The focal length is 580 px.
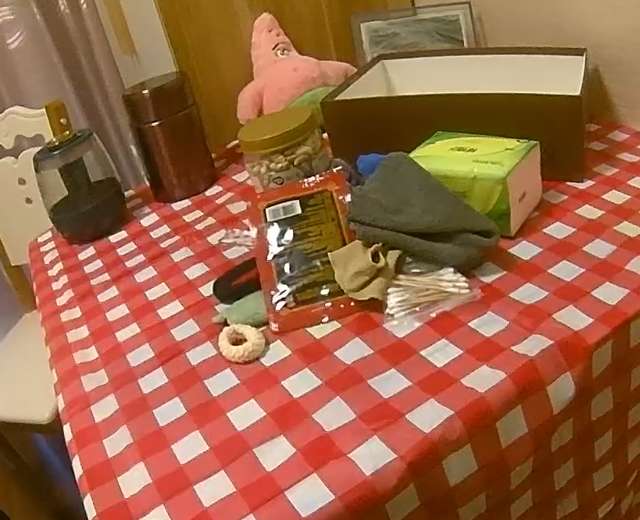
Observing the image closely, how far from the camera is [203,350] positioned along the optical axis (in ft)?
1.87

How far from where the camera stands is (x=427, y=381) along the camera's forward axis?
1.504 feet

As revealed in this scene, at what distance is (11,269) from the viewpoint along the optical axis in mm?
1456

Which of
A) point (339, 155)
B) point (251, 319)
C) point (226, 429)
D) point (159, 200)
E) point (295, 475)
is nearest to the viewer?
point (295, 475)

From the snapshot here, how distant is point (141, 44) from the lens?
3.959 ft

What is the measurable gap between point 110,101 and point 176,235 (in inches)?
45.09

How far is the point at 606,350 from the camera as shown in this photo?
0.46m

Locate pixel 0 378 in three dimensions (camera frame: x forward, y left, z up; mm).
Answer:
(1261, 789, -249)

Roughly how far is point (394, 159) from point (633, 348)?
0.31 metres

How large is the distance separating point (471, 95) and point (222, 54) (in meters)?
0.53

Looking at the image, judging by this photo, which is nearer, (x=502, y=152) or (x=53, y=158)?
(x=502, y=152)

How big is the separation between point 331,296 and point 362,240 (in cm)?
6.2

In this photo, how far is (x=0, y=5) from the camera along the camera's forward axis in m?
1.44

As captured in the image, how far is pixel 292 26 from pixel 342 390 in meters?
0.81

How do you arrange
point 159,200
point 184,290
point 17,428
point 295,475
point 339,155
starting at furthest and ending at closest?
point 17,428 → point 159,200 → point 339,155 → point 184,290 → point 295,475

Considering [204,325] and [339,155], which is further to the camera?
[339,155]

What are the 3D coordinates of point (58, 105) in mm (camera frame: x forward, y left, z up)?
(1186, 578, 367)

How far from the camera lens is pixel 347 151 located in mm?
806

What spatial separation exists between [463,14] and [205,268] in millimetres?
668

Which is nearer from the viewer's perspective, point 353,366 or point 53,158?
point 353,366

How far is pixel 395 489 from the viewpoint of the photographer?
39.2 cm

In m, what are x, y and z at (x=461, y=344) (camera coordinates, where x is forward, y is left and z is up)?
(0.486, -0.121, -0.071)

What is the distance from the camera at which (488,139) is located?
63.5 centimetres
